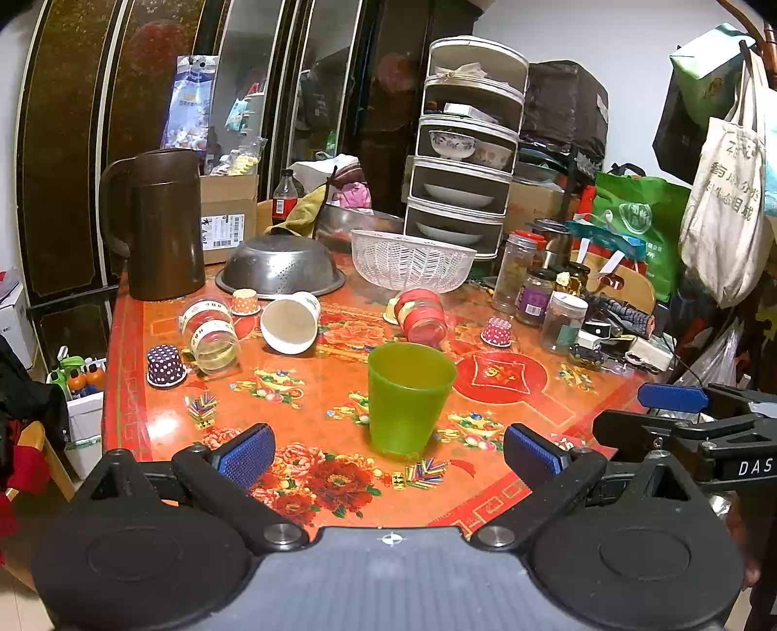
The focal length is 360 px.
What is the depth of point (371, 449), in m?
0.32
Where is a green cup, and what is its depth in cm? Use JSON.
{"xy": [408, 397], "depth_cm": 27.1}
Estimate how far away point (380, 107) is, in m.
1.25
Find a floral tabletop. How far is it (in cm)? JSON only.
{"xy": [510, 388], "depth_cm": 43.7}
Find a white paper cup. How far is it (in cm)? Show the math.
Pixel: (289, 322)
Endpoints: (290, 294), (290, 355)
Size in the image = 355 - 294 = 61 px
True size ≈ 7.5 cm
Depth = focal length × true size / size in the image = 360 × 7.5 / 61 = 44.3 cm
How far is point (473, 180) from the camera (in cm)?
70.9
